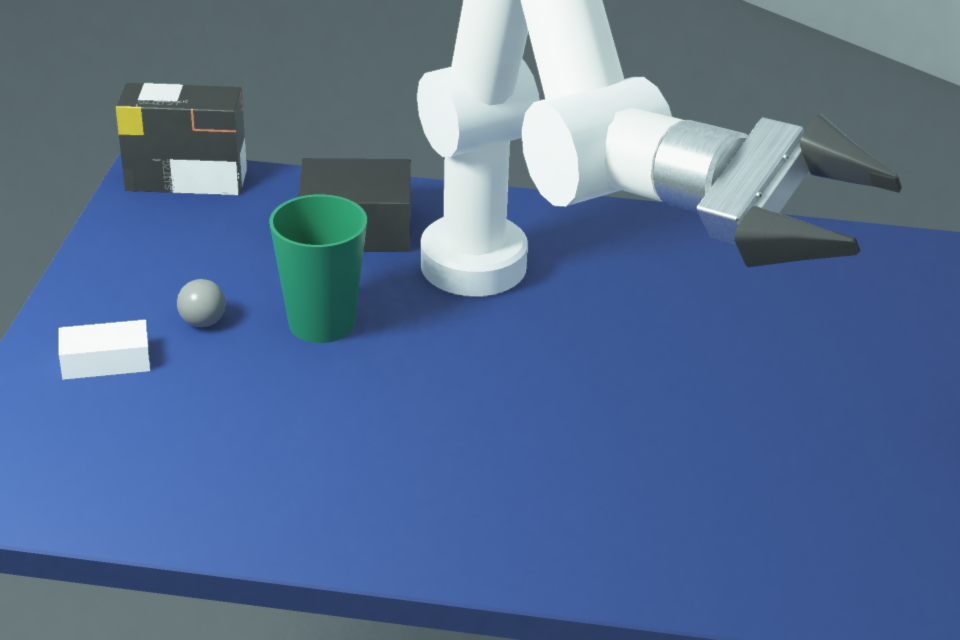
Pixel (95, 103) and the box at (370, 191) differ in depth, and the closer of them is the box at (370, 191).
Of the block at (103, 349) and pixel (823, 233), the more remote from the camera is the block at (103, 349).
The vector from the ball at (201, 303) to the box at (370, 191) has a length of 0.21 metres.
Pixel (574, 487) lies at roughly 1.39 metres from the camera.
